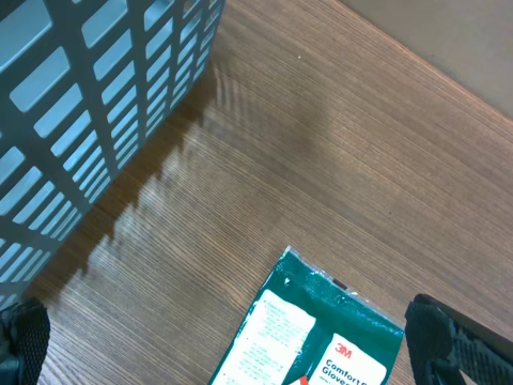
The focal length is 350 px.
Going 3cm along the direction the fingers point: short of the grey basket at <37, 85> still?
yes
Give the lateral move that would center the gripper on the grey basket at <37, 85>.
About 7.1cm to the left.
